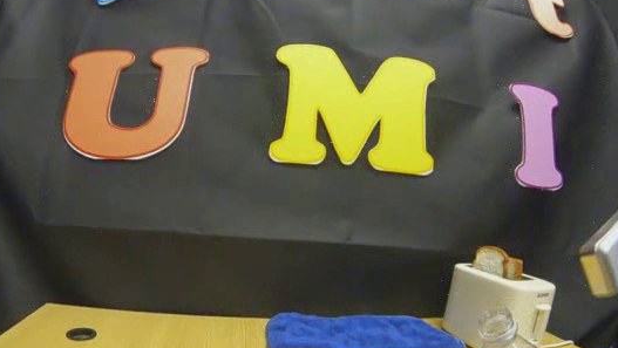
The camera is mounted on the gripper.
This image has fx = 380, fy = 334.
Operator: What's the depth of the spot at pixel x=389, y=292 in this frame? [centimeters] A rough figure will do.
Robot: roughly 70 centimeters
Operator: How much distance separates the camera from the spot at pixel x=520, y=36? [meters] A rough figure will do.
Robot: roughly 0.86 meters
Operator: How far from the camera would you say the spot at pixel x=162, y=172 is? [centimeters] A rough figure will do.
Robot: roughly 66 centimeters
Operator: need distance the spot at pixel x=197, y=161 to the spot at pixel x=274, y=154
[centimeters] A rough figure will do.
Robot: roughly 14 centimeters
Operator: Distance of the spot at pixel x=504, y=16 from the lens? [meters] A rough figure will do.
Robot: roughly 0.86 meters
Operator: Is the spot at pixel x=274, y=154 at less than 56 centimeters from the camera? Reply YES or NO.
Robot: NO
